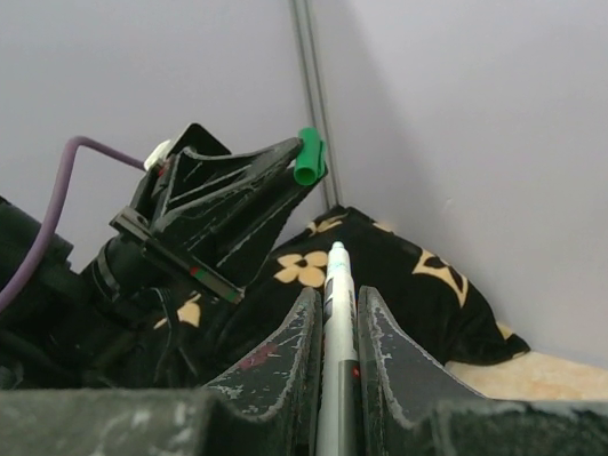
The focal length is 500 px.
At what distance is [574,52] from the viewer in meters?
0.632

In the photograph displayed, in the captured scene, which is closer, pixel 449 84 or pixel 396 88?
pixel 449 84

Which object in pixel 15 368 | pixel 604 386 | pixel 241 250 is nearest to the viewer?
pixel 241 250

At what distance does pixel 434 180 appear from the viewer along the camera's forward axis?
85.9 centimetres

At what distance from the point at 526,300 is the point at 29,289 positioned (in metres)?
0.732

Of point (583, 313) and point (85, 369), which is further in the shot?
point (583, 313)

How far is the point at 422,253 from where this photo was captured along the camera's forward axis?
83.5 cm

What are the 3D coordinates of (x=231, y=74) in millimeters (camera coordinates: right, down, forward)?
(-119, -258, 850)

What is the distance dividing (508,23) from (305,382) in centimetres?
74.3

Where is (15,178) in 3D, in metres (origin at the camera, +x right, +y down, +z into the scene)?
(-0.353, -0.060, 0.647)

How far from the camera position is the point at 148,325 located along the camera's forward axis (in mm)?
318

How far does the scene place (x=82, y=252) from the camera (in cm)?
70.8

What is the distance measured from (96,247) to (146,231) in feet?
1.636

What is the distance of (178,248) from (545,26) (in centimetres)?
62.6

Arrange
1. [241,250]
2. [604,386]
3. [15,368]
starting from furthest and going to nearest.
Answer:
[604,386] → [15,368] → [241,250]

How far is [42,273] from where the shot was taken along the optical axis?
11.63 inches

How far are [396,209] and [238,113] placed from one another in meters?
0.340

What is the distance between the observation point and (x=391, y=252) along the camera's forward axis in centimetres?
82.3

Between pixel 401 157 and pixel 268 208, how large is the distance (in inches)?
26.63

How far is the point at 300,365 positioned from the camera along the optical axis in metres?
0.087

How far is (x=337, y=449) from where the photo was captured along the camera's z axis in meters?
0.091

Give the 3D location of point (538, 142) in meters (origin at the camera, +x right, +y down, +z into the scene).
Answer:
(0.351, -0.128, 0.704)

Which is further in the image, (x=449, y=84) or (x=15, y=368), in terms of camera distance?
(x=449, y=84)
